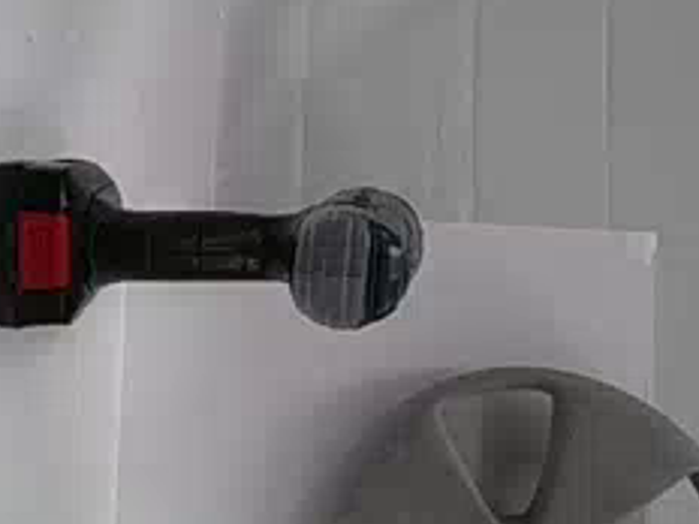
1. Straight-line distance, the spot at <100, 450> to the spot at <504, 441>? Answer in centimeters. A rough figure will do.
29 centimeters.
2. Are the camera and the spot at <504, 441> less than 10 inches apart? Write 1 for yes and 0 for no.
0
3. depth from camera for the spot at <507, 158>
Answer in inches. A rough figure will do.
44 inches.
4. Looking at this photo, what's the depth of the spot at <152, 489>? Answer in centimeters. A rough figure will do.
48 centimeters.
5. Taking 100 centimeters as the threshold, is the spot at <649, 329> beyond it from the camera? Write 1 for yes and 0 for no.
0
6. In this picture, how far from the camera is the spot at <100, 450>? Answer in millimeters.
423 millimeters.
